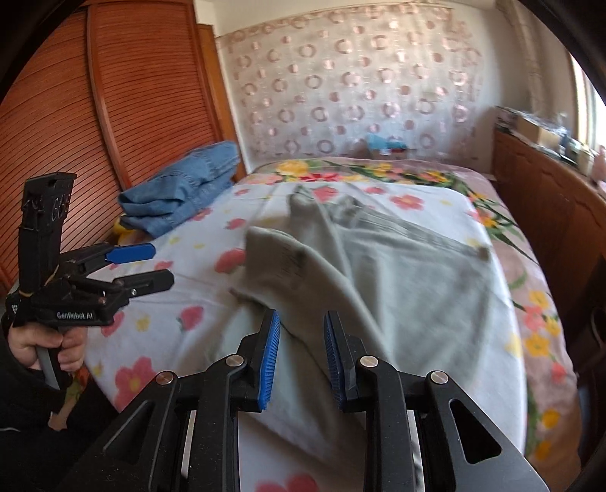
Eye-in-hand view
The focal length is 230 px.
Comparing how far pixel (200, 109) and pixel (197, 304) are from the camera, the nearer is pixel (197, 304).
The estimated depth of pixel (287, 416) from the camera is 0.150 m.
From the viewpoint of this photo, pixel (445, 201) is 0.347 m away.
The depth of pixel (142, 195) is 0.401 m.
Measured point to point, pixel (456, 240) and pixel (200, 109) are 1.372 m apart.
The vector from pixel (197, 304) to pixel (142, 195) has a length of 0.312 m.
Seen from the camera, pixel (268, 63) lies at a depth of 1.590 m.
